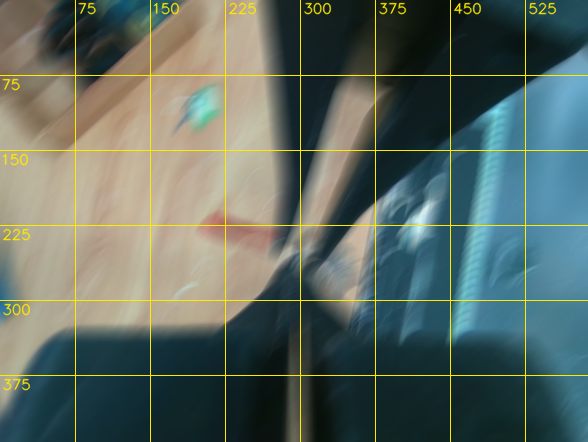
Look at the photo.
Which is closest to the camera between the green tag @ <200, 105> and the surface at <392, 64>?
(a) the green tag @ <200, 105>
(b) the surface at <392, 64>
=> b
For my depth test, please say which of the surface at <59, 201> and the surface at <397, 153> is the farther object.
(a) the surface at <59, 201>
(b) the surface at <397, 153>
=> a
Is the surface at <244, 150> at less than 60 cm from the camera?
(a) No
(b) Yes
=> b
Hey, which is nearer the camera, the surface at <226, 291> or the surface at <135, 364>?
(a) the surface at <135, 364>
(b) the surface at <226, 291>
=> a
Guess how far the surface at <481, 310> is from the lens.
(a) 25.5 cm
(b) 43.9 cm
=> b
